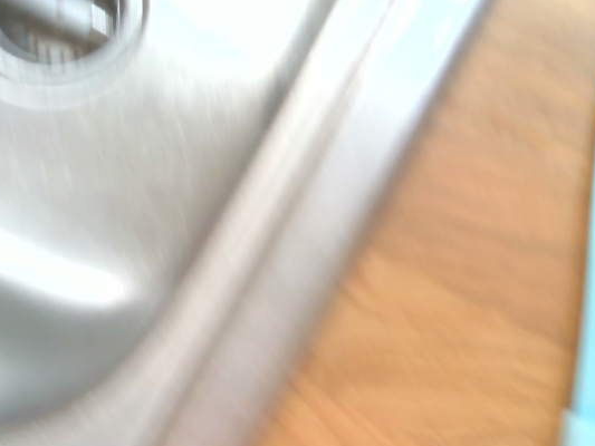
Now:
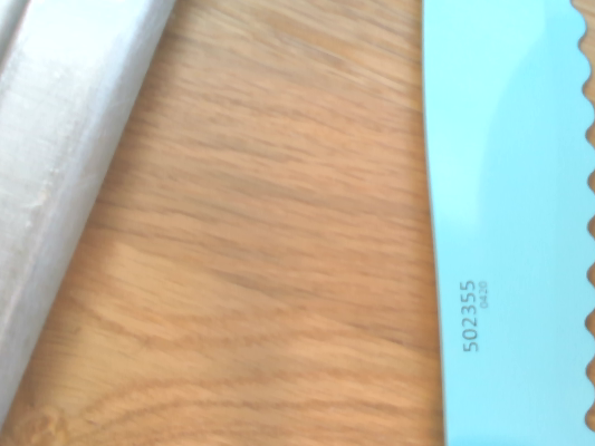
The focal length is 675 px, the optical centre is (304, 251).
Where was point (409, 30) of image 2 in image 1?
[586, 129]
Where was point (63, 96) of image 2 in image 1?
[356, 156]
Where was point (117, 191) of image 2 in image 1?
[376, 218]
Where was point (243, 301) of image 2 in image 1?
[448, 300]
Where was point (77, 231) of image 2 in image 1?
[352, 243]
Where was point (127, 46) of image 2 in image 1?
[400, 127]
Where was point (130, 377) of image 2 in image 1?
[369, 338]
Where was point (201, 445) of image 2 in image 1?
[409, 387]
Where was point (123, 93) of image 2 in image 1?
[393, 157]
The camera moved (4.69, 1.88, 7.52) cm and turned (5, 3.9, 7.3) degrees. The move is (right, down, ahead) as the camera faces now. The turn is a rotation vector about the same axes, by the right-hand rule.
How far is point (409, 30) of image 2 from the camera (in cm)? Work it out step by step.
In image 1: (586, 129)
Lens distortion: small
Without the rotation = (586, 129) rotated by (-5, -3.9, -7.3) degrees = (517, 161)
Disparity in y = 161 - 30 = 131 px
Pixels from centre = 161 - 251 = -90 px
Depth = (focal length × move down - pixels from centre × move ahead) / disparity = (675 × 1.88 - (-90) × 7.52) / 131 = (1269 - (-676.8)) / 131 = 1945.8 / 131 = 14.9 cm
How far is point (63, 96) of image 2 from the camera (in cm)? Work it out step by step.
In image 1: (356, 156)
Lens distortion: small
Without the rotation = (356, 156) rotated by (-5, -3.9, -7.3) degrees = (301, 213)
Disparity in x = 301 - 63 = 238 px
Pixels from centre = 301 - 304 = -3 px
Depth = (focal length × move right - pixels from centre × move ahead) / disparity = (675 × 4.69 - (-3) × 7.52) / 238 = (3165.75 - (-22.56)) / 238 = 3188.31 / 238 = 13.4 cm
